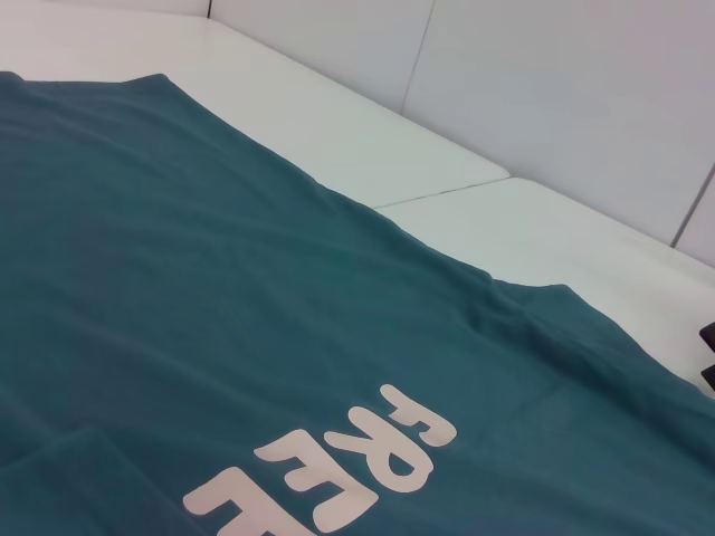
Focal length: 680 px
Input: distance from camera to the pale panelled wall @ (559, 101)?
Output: 79.7 cm.
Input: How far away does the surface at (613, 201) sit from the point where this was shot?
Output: 78.4 cm.
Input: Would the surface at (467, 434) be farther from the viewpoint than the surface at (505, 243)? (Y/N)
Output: N.
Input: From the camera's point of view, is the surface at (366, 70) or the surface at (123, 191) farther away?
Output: The surface at (366, 70).
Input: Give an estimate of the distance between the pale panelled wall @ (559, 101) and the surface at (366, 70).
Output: 28.0 cm.
